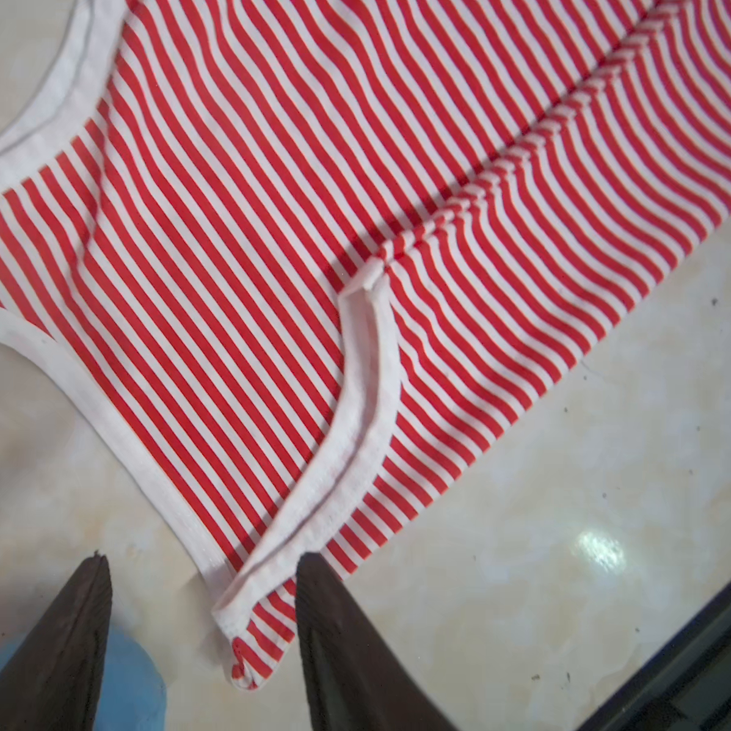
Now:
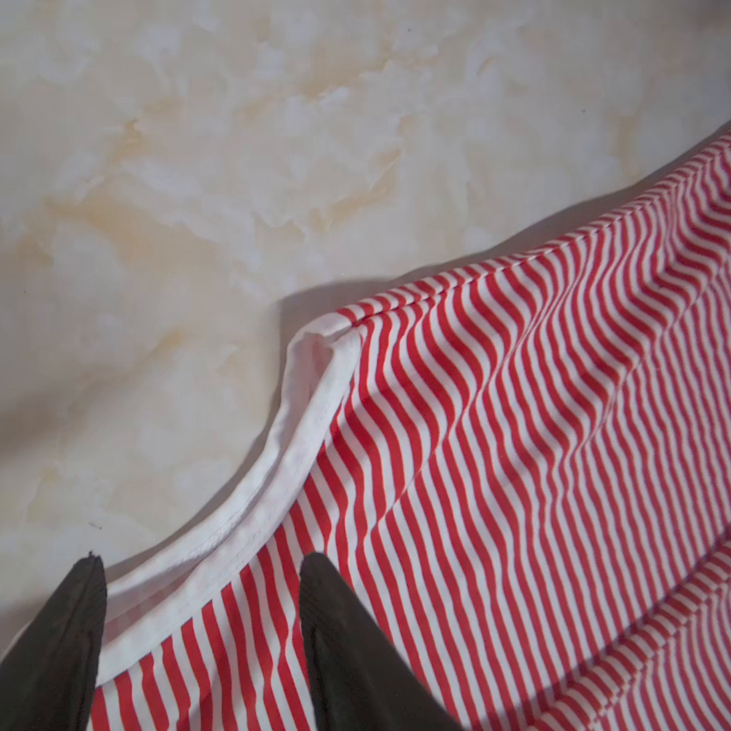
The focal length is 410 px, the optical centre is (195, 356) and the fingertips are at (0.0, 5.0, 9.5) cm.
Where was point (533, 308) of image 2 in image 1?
out of view
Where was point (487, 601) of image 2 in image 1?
[355, 105]
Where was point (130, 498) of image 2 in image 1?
out of view
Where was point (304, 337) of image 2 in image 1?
out of view
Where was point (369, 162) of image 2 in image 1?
out of view
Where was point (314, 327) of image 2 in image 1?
out of view
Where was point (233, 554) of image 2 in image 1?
[73, 113]
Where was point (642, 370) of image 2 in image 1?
out of view
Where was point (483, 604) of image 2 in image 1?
[351, 109]
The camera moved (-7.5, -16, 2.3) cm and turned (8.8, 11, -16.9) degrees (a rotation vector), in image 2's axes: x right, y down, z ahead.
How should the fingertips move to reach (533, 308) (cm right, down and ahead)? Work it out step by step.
Match in image 1: out of view, so can't triangulate
Depth ~ 18.7 cm
Right of the camera ~ 15.5 cm
Down from the camera ~ -2.0 cm
Offset = (right, down, depth) - fingertips = (15.5, -2.0, 18.7) - (0.0, 5.0, 9.5) = (15.5, -7.0, 9.2) cm
Between the fingers? no
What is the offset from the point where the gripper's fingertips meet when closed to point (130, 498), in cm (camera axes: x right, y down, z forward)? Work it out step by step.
Match in image 1: out of view, so can't triangulate
Depth ~ 15.0 cm
Right of the camera ~ -2.4 cm
Down from the camera ~ 4.9 cm
Offset = (right, down, depth) - fingertips = (-2.4, 4.9, 15.0) - (0.0, 5.0, 9.5) = (-2.4, -0.1, 5.5) cm
Between the fingers? no
